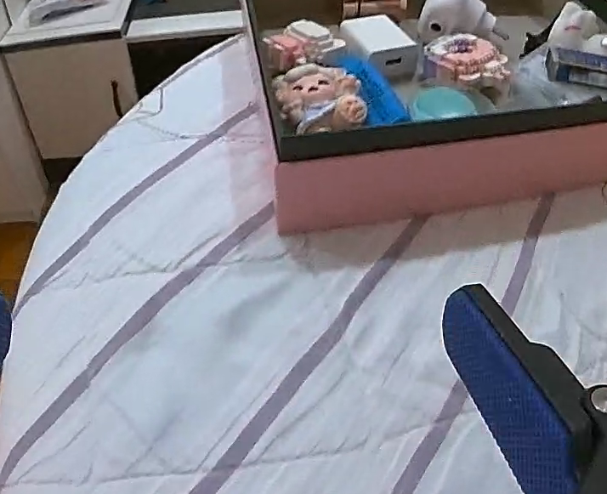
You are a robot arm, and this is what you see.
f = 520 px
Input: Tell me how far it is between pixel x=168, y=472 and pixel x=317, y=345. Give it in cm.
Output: 7.8
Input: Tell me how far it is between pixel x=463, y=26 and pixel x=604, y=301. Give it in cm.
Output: 22.0
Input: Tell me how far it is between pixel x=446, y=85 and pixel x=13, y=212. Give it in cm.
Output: 115.9
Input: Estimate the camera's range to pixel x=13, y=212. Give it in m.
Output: 1.153
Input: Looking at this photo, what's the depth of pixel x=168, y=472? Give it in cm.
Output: 17.7
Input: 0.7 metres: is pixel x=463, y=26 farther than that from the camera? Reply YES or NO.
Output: NO.
